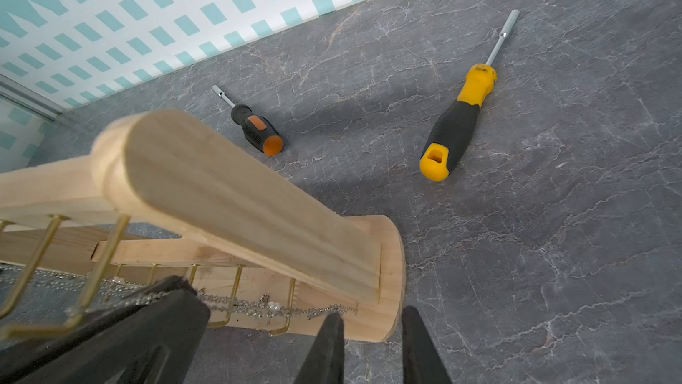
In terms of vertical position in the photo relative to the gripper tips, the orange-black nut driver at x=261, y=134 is further up.
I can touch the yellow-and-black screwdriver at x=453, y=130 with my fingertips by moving 7 centimeters right, 1 centimeter up and 16 centimeters forward.
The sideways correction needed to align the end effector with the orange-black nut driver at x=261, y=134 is 12 centimeters left.
